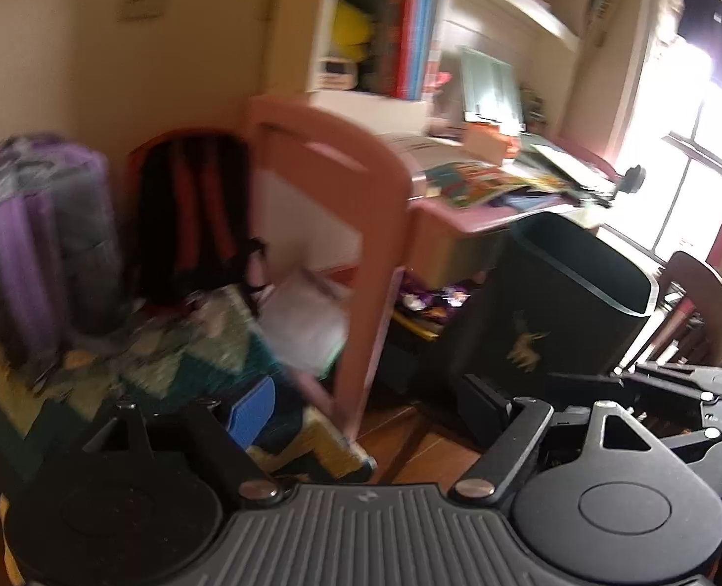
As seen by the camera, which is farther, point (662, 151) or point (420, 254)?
point (662, 151)

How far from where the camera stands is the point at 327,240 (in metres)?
1.081

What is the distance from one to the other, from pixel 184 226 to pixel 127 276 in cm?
15.4

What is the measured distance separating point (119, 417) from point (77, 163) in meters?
0.543

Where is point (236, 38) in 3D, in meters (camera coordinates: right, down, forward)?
(-0.259, -0.524, 0.606)

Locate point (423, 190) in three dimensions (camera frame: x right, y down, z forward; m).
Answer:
(0.076, -0.126, 0.444)

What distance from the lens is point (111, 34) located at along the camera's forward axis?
1.463 feet

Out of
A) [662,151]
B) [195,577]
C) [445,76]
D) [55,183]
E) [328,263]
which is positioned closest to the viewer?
[195,577]

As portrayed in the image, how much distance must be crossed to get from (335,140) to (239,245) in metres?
0.370

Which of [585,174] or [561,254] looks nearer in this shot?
[561,254]

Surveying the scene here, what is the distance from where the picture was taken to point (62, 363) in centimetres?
54.3

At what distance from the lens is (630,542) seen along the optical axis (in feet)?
0.122

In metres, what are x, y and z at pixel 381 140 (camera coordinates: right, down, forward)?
(0.025, -0.193, 0.445)

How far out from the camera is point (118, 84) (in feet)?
1.690

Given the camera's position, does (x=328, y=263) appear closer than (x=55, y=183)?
No

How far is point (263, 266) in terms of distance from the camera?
833 mm

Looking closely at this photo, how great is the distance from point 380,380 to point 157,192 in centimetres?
85.3

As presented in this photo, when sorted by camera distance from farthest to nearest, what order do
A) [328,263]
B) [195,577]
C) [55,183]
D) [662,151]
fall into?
1. [662,151]
2. [328,263]
3. [55,183]
4. [195,577]

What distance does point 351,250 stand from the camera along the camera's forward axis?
1152 millimetres

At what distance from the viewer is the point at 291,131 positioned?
64.8 centimetres

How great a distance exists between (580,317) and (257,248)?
0.659 meters

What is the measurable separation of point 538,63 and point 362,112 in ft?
3.351

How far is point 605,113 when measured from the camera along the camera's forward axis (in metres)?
1.107
